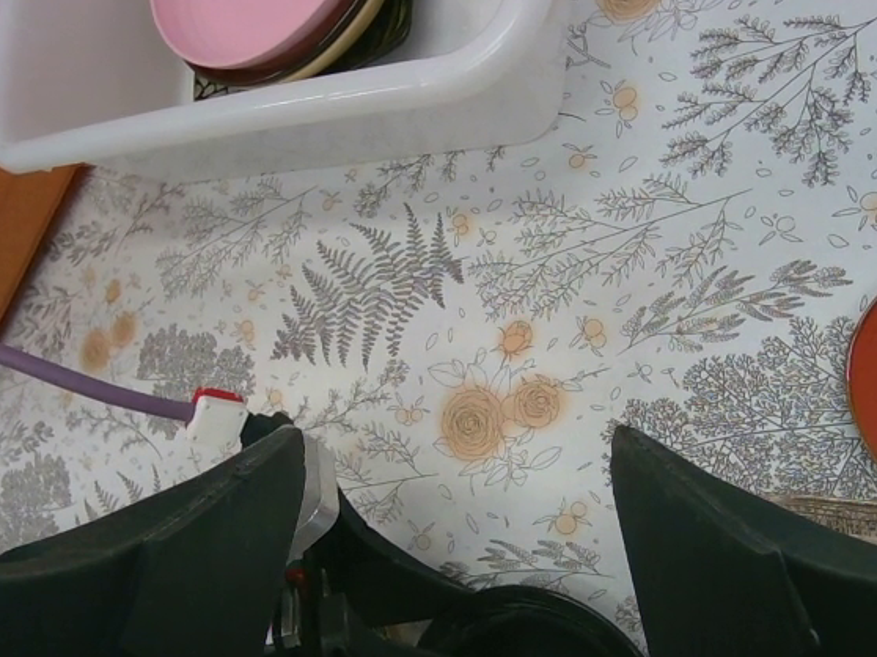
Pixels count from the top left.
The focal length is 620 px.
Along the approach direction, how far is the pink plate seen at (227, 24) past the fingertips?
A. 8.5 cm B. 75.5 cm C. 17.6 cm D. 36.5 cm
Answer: D
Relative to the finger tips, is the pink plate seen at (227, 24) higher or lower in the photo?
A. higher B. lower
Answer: A
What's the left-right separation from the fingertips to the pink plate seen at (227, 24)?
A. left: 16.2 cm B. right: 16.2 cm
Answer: A
